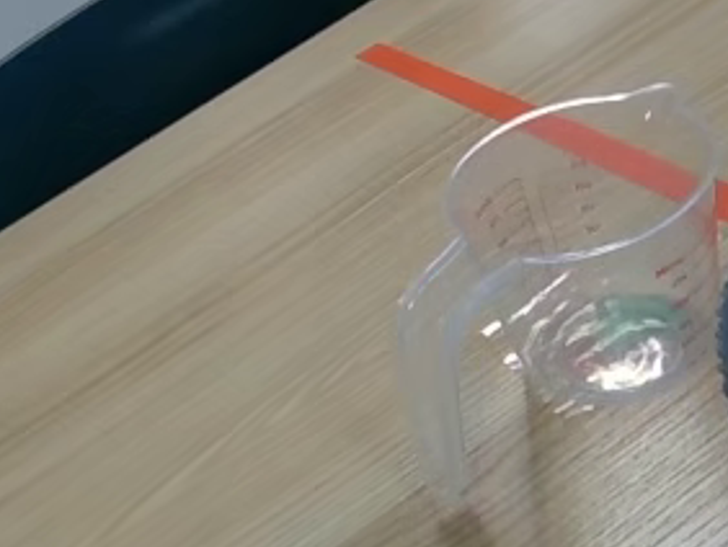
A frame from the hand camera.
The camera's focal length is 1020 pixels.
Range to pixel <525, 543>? About 35.2 cm from the camera.
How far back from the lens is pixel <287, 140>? Its depth is about 62.3 cm.
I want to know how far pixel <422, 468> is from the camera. About 39.1 cm.
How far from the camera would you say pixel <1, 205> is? Around 67.7 cm.
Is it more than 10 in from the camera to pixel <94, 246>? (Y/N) Y
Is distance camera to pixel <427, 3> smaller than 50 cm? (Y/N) N
